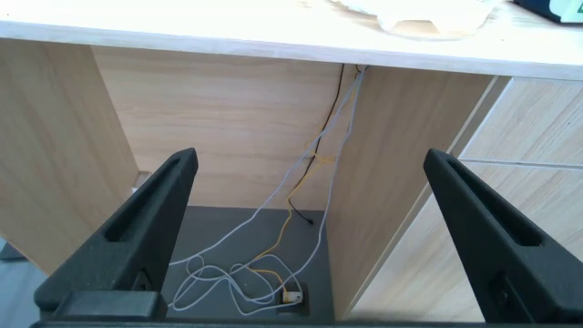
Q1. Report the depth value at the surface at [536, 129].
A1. 0.39 metres

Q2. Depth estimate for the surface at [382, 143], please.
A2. 0.71 metres

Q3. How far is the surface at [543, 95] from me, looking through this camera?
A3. 0.35 metres

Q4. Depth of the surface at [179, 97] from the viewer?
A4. 0.93 metres

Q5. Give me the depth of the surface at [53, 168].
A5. 0.71 metres

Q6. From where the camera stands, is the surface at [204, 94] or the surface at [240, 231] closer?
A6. The surface at [204, 94]

